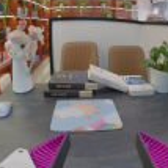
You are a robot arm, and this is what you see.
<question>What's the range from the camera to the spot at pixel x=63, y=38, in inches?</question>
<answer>The spot at pixel x=63, y=38 sits about 63.2 inches away.</answer>
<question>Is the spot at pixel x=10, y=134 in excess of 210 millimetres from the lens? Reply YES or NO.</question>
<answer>YES.</answer>
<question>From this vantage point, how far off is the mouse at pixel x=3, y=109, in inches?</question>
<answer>It's 19.9 inches away.</answer>
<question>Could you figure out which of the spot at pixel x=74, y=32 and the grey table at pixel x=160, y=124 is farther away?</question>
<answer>The spot at pixel x=74, y=32, it's more distant.</answer>
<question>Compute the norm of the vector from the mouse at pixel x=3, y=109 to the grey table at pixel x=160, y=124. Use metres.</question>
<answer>They're about 0.637 metres apart.</answer>
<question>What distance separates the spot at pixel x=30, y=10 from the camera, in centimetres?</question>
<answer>About 286.4 centimetres from the camera.</answer>
